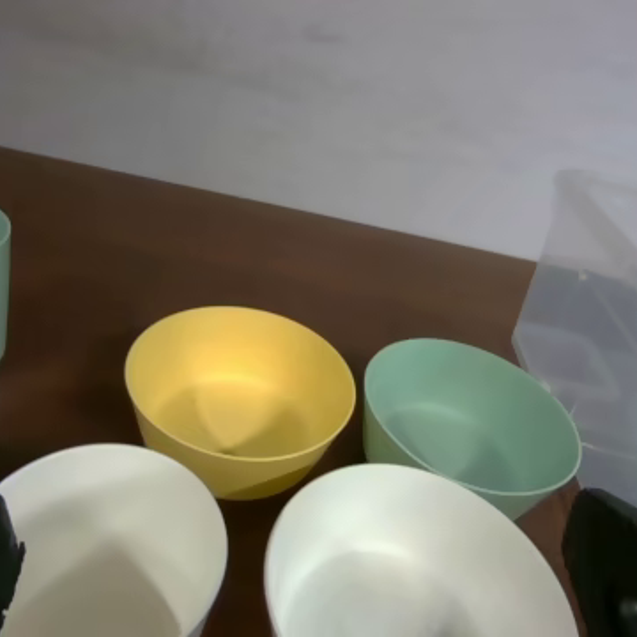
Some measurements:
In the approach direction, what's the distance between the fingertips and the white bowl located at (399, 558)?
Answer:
roughly 12.3 cm
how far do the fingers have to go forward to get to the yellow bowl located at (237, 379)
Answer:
roughly 23.6 cm
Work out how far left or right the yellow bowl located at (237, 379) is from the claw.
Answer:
3.7 cm left
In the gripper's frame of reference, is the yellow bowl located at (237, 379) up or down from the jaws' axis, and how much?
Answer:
11.9 cm down
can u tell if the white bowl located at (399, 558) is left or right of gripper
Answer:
right
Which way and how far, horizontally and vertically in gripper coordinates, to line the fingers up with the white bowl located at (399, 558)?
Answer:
4.8 cm right; 14.8 cm down
